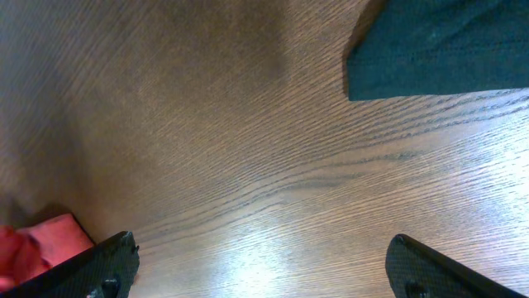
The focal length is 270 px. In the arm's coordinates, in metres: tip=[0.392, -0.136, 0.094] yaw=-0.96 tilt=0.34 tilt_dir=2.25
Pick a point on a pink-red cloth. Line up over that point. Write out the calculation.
Pink-red cloth: pixel (37, 247)
Spot straight below the gripper: (313, 136)
Gap right in the image ~ -0.300 m
Gap up in the image ~ -0.166 m
Image right, in the arm's axes = (cos(yaw), sin(yaw)) = (cos(-0.96), sin(-0.96)) = (0.574, -0.819)
Image up, in the arm's axes = (-sin(yaw), cos(yaw)) = (0.819, 0.574)
Move = gap right * image right + gap up * image up = -0.300 * (0.574, -0.819) + (-0.166) * (0.819, 0.574) = (-0.308, 0.150) m
Goal = tip + move = (0.392, -0.136) + (-0.308, 0.150) = (0.084, 0.014) m
Distance to move = sqrt((-0.308)**2 + 0.150**2) = 0.343 m
Lined up before moving (within 0.02 m)? 0.343 >= 0.02, so no
